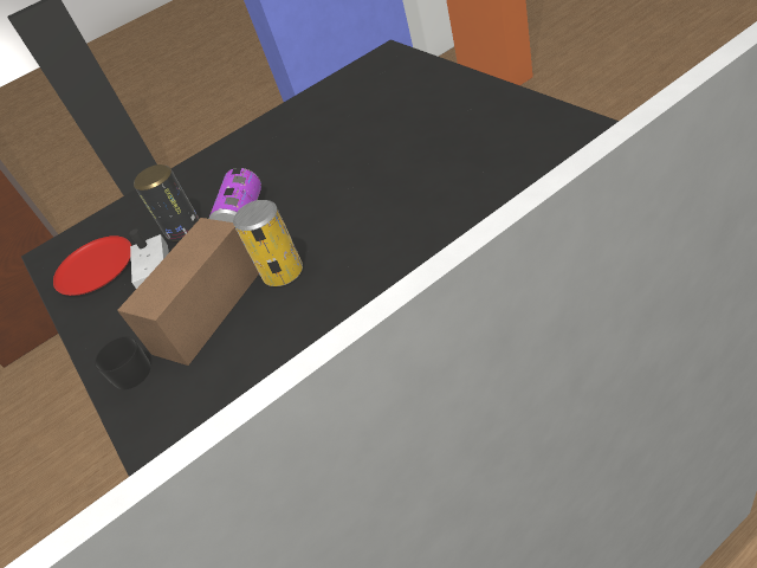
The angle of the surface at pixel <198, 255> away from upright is 90°.
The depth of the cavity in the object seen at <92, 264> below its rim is 0.8 cm.
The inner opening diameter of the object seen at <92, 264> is 14.3 cm.
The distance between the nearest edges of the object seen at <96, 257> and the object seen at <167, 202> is 6.0 cm.
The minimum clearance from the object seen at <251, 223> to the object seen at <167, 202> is 19.5 cm.
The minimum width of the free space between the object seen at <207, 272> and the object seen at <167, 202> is 11.9 cm.
